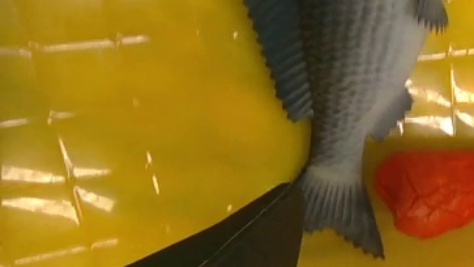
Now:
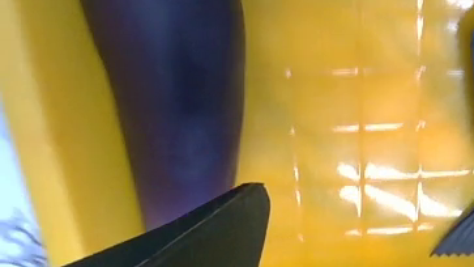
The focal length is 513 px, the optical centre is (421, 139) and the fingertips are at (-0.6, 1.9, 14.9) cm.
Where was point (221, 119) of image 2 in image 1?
out of view
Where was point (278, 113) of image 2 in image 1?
[28, 100]
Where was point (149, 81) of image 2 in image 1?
out of view
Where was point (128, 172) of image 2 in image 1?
out of view
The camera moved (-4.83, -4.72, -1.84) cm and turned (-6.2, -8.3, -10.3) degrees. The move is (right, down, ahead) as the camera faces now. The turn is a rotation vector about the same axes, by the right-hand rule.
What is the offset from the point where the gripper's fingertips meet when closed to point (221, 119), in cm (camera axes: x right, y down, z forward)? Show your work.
Match in image 1: out of view, so can't triangulate
Depth ≈ 17.8 cm
Right of the camera = (x − centre x) × depth / focal length = (221 − 421) × 17.8 / 513 = -6.9 cm
Down from the camera = (y − centre y) × depth / focal length = (119 − 139) × 17.8 / 513 = -0.7 cm
From the fingertips = (right, down, depth) − fingertips = (-6.9, -0.7, 17.8) − (-0.6, 1.9, 14.9) = (-6.3, -2.6, 2.9) cm
Between the fingers? no
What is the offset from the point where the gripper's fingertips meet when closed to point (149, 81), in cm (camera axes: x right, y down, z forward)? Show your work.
Match in image 1: out of view, so can't triangulate
Depth ≈ 15.8 cm
Right of the camera = (x − centre x) × depth / focal length = (149 − 421) × 15.8 / 513 = -8.4 cm
Down from the camera = (y − centre y) × depth / focal length = (81 − 139) × 15.8 / 513 = -1.8 cm
From the fingertips = (right, down, depth) − fingertips = (-8.4, -1.8, 15.8) − (-0.6, 1.9, 14.9) = (-7.8, -3.7, 0.9) cm
Between the fingers? no
